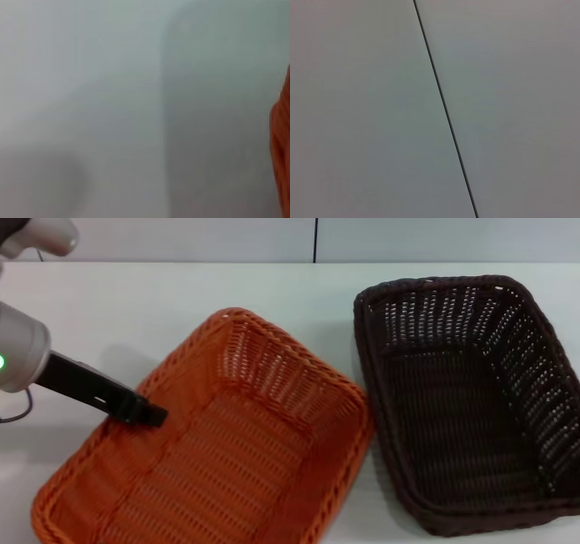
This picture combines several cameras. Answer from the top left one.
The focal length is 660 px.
**For this image, determine the depth of the spot at pixel (79, 32). Tell me briefly.**
Roughly 32.3 centimeters.

**how far past the spot at pixel (19, 215) is the spot at pixel (80, 14), depth-wise
Tell me briefly.**
by 4.3 centimeters

**camera to the spot at pixel (146, 156) distance pls
Tell me briefly.**
About 30.1 centimeters.

**Give me the depth of the spot at pixel (100, 154). Tell me briefly.**
29.9 centimeters.

**In this picture, how far from the camera is the spot at pixel (36, 17)? Answer in a sentence.**
It's 32.2 centimeters away.

**Measure the spot at pixel (79, 32) to the spot at pixel (100, 154), straight line. Tell me briefly.**
Straight line: 6.3 centimeters.

**Tell me the distance from the camera to the spot at pixel (170, 147). Answer in a sentence.**
I'd say 30.5 centimeters.

**I'm wondering how far the spot at pixel (80, 14) is from the spot at pixel (19, 215). Tell me briefly.**
Around 10.1 centimeters, point to point.

